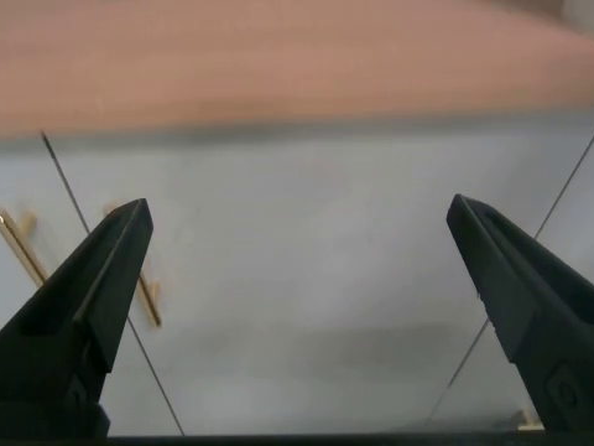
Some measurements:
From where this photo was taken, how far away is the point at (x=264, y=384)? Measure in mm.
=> about 539 mm
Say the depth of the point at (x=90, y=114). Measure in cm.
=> about 23.3 cm
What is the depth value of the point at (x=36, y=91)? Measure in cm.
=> about 22.3 cm
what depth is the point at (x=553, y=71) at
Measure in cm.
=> about 25.1 cm
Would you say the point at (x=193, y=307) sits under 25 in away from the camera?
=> yep
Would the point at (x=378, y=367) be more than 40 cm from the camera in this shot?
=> yep
